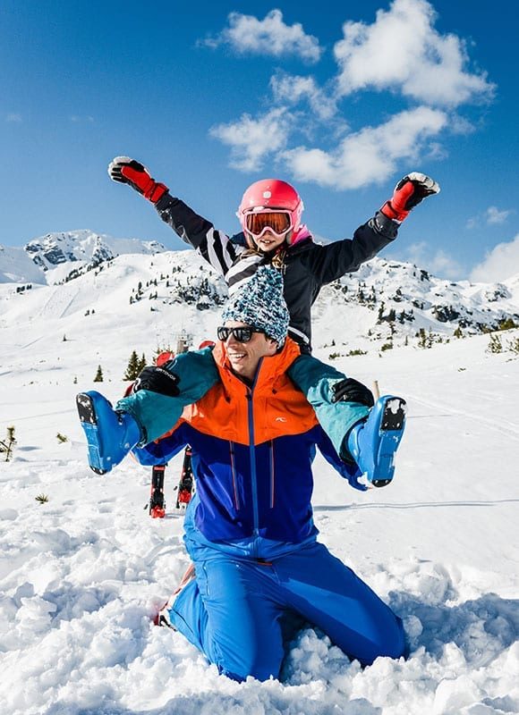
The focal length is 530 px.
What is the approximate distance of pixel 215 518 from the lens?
9.12 feet

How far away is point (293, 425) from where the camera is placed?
2.75 metres

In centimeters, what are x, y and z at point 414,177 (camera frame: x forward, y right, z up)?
(348, 102, 119)

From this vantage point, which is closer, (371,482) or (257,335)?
(371,482)

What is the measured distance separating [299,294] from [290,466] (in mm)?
1273

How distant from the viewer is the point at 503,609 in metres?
2.71

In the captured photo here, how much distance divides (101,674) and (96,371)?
2195 centimetres

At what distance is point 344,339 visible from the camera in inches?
2825

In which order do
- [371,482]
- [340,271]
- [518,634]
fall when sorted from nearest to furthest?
[371,482], [518,634], [340,271]

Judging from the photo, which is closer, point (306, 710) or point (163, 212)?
point (306, 710)

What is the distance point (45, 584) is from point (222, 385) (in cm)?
154

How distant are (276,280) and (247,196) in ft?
3.41

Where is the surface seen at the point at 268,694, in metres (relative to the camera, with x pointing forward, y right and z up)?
(2.11, 0.04, -1.35)

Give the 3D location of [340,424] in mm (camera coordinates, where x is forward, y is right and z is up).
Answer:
(2275, 348, -287)

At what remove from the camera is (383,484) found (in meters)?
2.02

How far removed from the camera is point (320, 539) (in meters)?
3.65

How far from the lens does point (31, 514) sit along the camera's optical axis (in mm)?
4094

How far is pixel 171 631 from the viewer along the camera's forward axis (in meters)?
2.64

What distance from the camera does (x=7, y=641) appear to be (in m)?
2.51

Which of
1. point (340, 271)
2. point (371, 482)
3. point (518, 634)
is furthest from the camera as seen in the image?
point (340, 271)

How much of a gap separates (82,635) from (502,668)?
1899 mm

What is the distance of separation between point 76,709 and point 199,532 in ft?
3.36
